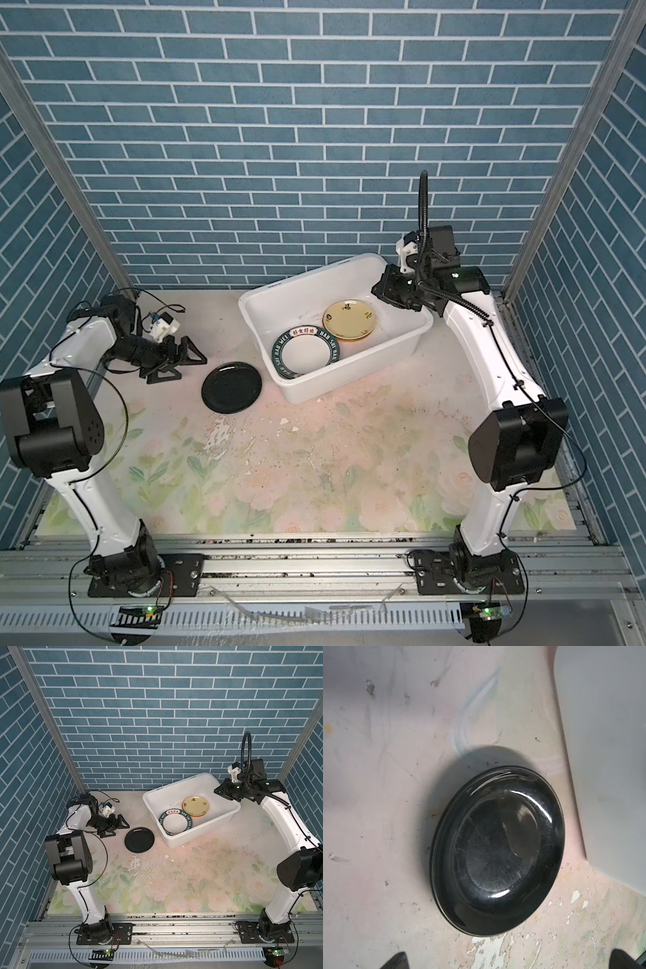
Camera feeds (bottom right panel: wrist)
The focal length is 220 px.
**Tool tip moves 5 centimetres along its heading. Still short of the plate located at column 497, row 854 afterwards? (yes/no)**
yes

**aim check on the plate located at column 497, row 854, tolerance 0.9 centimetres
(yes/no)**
no

